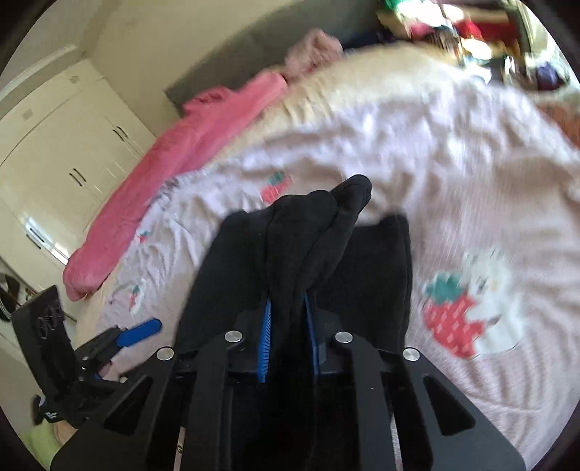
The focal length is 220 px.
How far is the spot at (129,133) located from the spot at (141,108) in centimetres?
36.3

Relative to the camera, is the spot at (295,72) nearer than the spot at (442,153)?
No

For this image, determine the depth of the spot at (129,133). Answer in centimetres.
201.1

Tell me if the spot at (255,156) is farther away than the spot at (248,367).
Yes

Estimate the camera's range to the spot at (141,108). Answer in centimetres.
197.9

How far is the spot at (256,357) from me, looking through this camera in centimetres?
6.9

